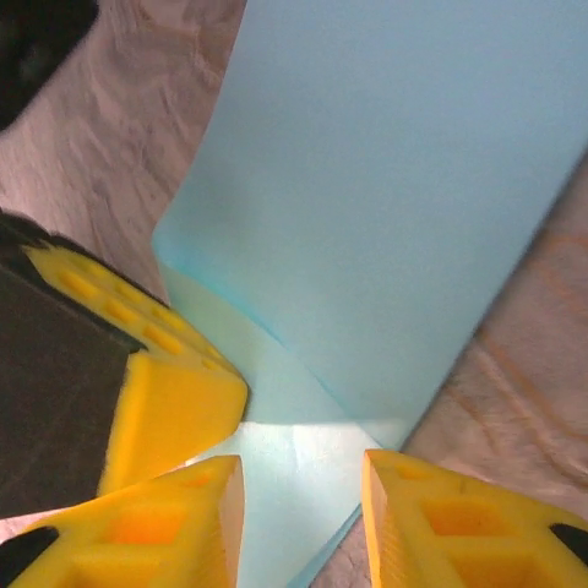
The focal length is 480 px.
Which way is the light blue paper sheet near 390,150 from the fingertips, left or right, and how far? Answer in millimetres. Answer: Right 20 millimetres
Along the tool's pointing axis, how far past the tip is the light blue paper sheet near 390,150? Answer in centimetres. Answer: 4.2 centimetres
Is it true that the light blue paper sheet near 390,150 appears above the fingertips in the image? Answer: Yes
